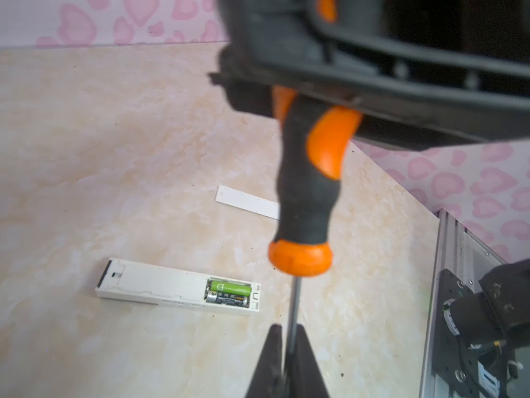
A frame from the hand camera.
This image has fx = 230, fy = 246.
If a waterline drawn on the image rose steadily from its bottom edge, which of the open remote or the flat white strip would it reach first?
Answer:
the open remote
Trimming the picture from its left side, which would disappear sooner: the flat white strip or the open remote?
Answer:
the open remote
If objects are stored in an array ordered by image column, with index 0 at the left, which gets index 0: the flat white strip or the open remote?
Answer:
the open remote
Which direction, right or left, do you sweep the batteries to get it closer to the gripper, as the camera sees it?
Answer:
right
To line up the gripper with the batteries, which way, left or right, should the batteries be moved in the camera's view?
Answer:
right
